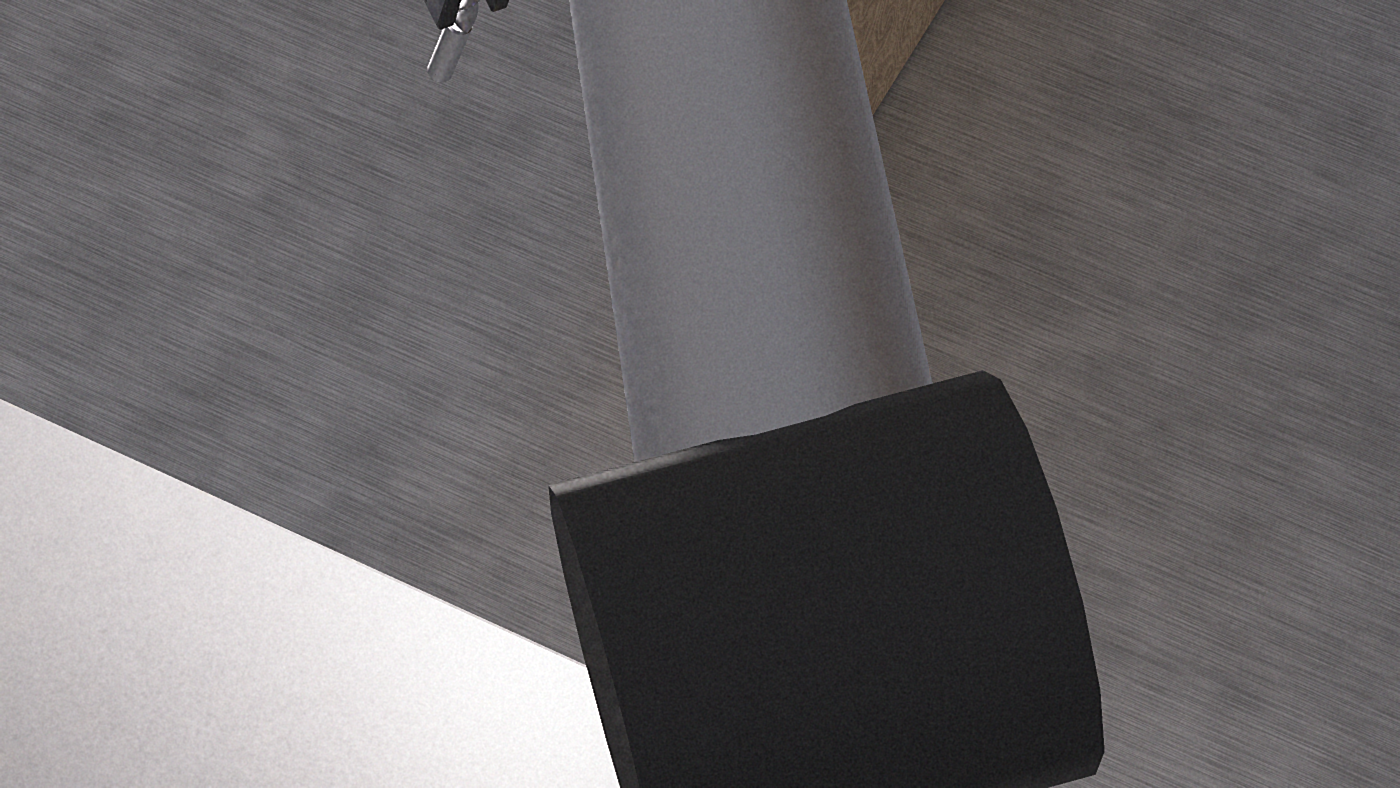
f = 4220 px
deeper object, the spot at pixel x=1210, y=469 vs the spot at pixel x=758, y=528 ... The spot at pixel x=1210, y=469.
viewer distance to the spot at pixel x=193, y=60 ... 9.5 feet.
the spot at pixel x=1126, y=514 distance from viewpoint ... 8.7 feet.
